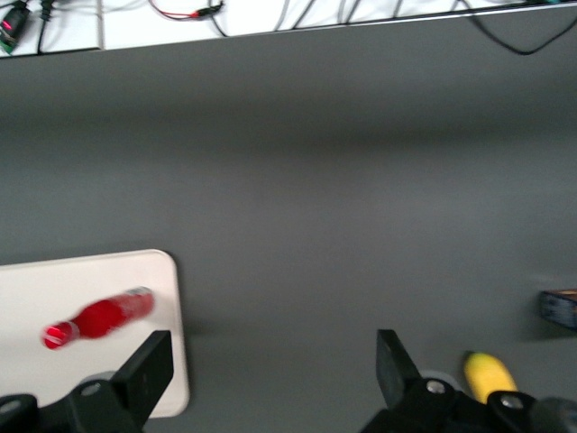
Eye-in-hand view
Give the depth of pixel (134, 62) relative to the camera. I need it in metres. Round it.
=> The depth is 0.58 m.
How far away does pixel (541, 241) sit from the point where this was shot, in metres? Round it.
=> Pixel (541, 241) sits about 0.52 m away.
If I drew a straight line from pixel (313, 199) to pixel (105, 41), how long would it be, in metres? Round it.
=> Looks like 0.44 m.
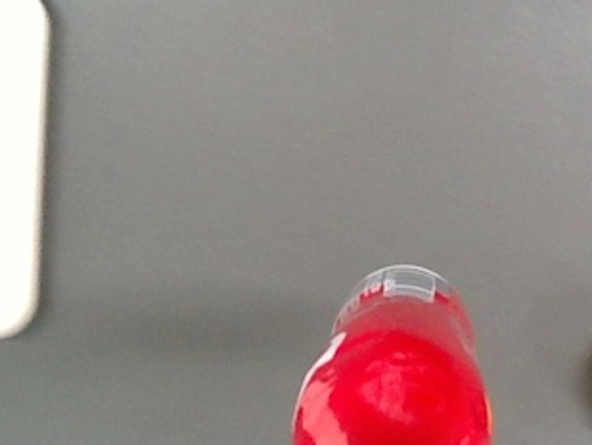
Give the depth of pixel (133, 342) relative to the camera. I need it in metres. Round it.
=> The depth is 0.59 m.
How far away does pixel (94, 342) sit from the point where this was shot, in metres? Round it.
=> Pixel (94, 342) sits about 0.60 m away.
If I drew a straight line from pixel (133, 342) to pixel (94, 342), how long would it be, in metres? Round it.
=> Looks like 0.03 m.
